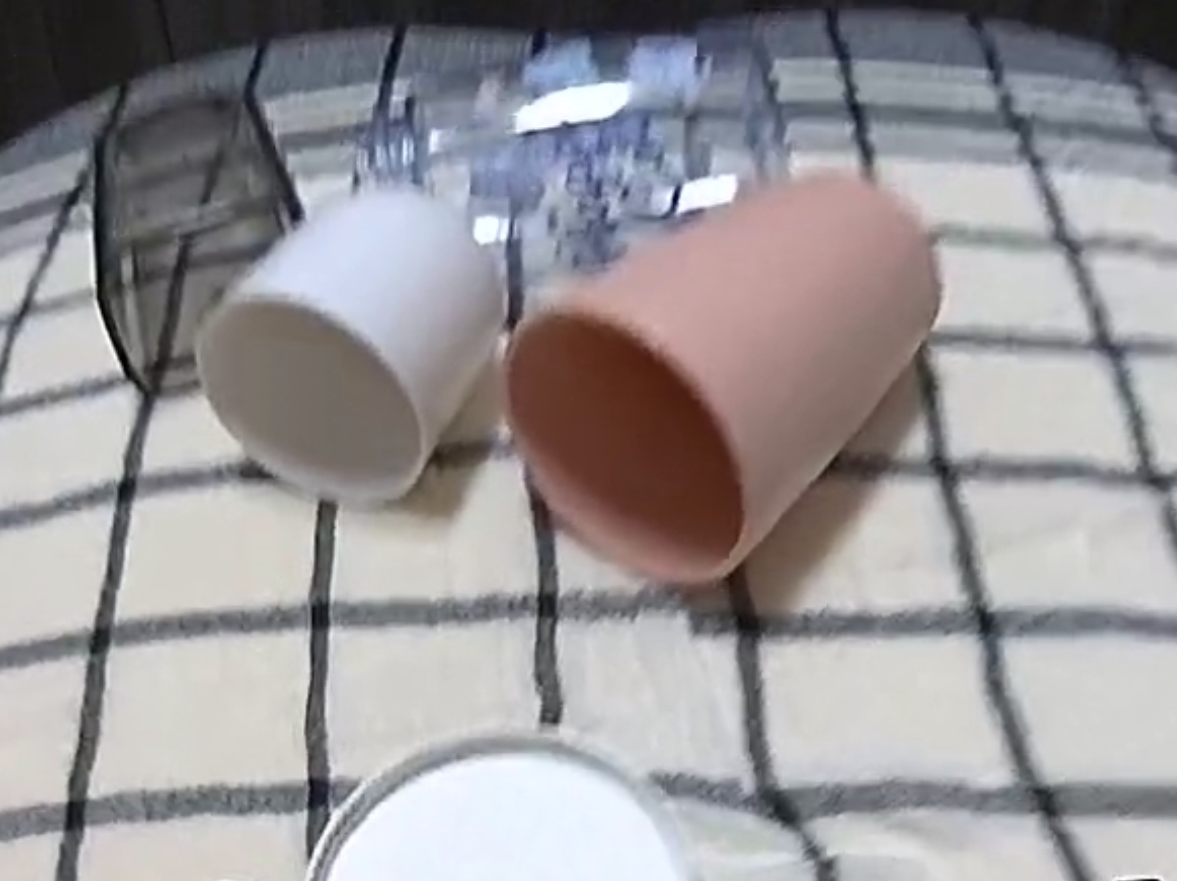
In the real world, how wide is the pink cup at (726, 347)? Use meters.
0.065 m

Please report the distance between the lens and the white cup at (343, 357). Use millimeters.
289 mm

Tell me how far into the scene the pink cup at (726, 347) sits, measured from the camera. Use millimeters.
261 mm

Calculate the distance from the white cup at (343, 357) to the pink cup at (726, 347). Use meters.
0.095 m

